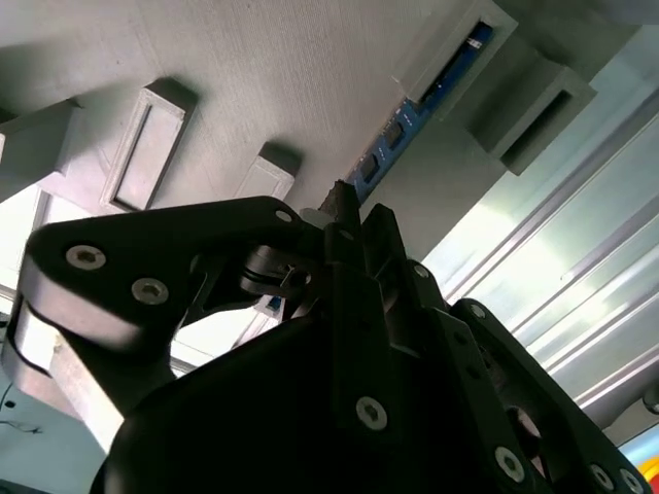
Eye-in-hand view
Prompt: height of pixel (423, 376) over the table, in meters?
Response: It's 0.103 m up.

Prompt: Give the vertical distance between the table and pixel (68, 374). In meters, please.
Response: It's 0.114 m up.

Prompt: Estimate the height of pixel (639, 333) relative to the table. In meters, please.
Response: It's 0.000 m up.

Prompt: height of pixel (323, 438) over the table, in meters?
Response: It's 0.124 m up.

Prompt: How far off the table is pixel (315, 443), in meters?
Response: Its height is 0.125 m.

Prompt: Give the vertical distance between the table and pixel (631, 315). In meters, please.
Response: It's 0.000 m up.

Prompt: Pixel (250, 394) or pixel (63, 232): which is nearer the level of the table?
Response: Pixel (63, 232) is lower.

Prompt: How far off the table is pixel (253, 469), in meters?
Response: It's 0.132 m up.

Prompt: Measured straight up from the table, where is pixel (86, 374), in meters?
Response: Its height is 0.117 m.

